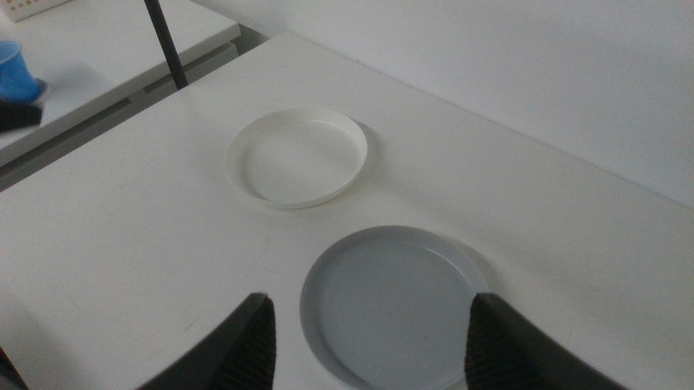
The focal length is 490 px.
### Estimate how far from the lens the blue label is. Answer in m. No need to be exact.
no blue label in this image

### Check whether the camera can see a grey bowl. Answer yes or no.
yes

### Estimate how far from the lens the surface at (425, 116) is. Answer in m. No need to be exact.
0.71 m

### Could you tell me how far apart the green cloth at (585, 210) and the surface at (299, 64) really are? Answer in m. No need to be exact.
no green cloth in view

### Report the depth value at the surface at (217, 263). Answer in m. No need to be exact.
0.55 m

### Find the thin dark pole. Give the pixel, then the depth in m.
(164, 43), 0.73 m

### Does the gap between the lens and the blue cup exceed 2 m? Answer yes or no.
no

